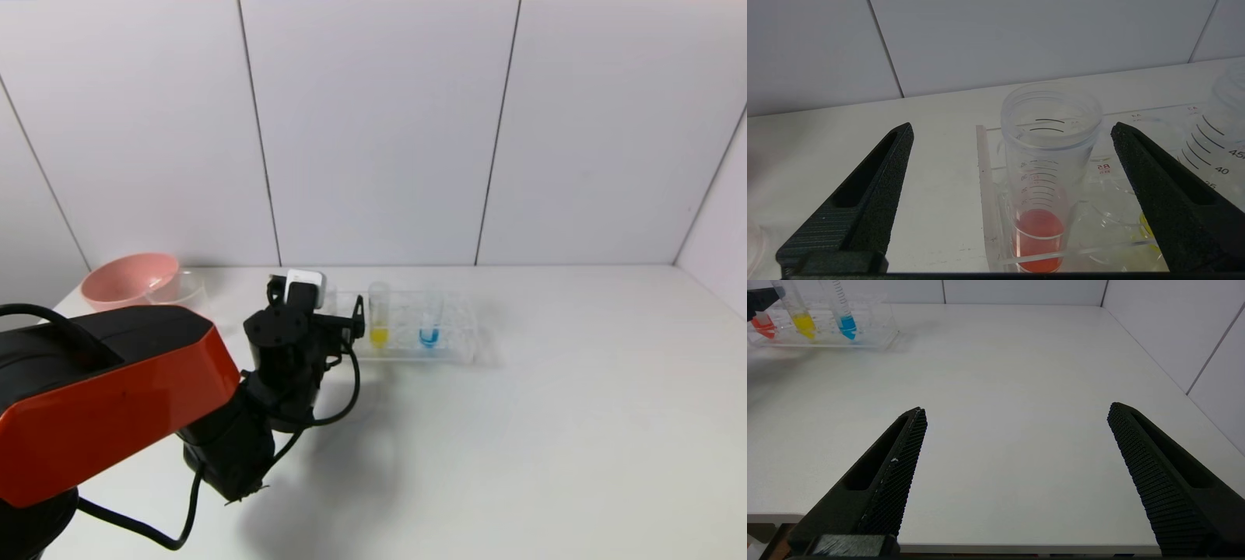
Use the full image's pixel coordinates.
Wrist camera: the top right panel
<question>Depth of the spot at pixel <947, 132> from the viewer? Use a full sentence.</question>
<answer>Seen from the camera, the spot at pixel <947, 132> lies at a depth of 10.8in.</answer>
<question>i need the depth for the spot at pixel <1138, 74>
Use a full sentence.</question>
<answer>In this image, the depth of the spot at pixel <1138, 74> is roughly 13.2in.</answer>
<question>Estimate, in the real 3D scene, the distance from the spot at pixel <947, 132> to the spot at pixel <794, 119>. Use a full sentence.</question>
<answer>The estimated distance from the spot at pixel <794, 119> to the spot at pixel <947, 132> is 8.2in.</answer>
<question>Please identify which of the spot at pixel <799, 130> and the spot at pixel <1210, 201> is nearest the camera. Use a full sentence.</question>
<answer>Measured from the camera, the closer of the spot at pixel <799, 130> and the spot at pixel <1210, 201> is the spot at pixel <1210, 201>.</answer>
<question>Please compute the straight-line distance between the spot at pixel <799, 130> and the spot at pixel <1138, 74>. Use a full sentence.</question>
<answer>The distance from the spot at pixel <799, 130> to the spot at pixel <1138, 74> is 17.2in.</answer>
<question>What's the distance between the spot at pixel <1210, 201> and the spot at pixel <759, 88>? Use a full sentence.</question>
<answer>The spot at pixel <1210, 201> and the spot at pixel <759, 88> sit about 16.9in from each other.</answer>
